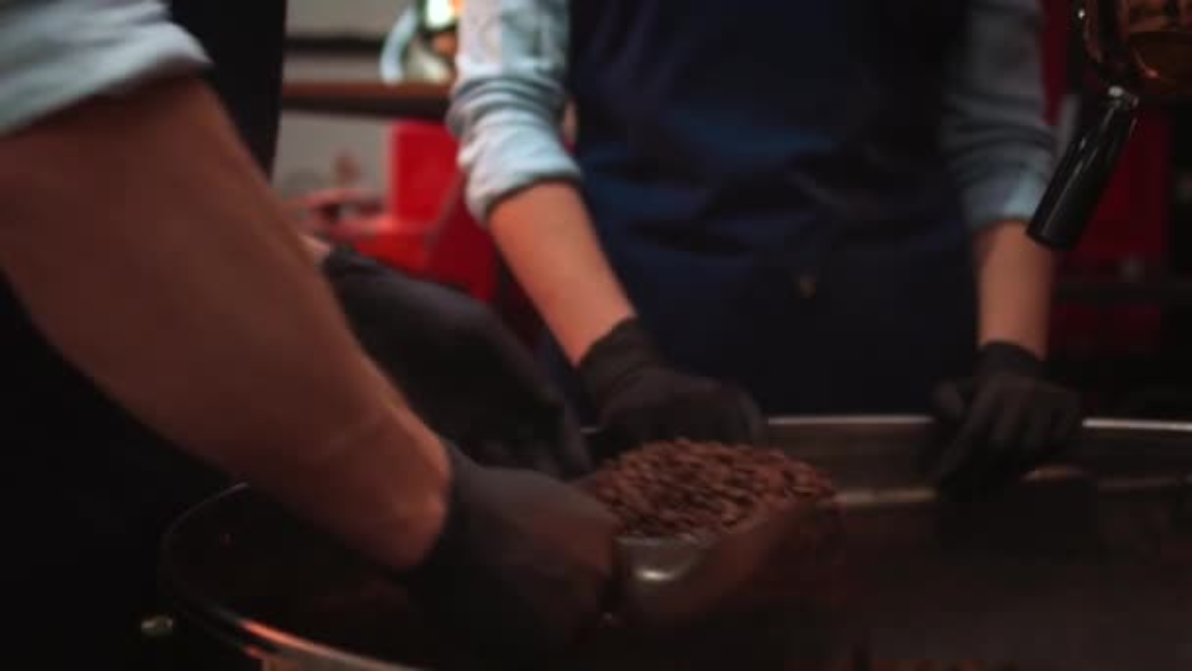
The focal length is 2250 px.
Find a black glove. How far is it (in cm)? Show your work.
Location: (459, 367)
Opposite edges: (328, 258), (585, 471)
Span in pixels = √((585 - 328)² + (471 - 258)²) = 334 px
Real span ≈ 24.9 cm
Depth = focal length · real span / span in pixels = 2250 · 24.9 / 334 = 167.7 cm
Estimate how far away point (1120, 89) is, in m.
1.402
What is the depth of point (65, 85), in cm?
121.8
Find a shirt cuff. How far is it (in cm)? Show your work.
Location: (512, 161)
Opposite edges: (467, 183), (561, 142)
Span in pixels = √((561 - 467)² + (183 - 142)²) = 103 px
Real span ≈ 9.2 cm
Depth = focal length · real span / span in pixels = 2250 · 9.2 / 103 = 201.0 cm
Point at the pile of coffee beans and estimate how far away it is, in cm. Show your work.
Location: (702, 487)
Opposite edges: (589, 491), (828, 481)
Span in pixels = √((828 - 589)² + (491 - 481)²) = 239 px
Real span ≈ 16.6 cm
Depth = focal length · real span / span in pixels = 2250 · 16.6 / 239 = 156.3 cm
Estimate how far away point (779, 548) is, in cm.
143.0
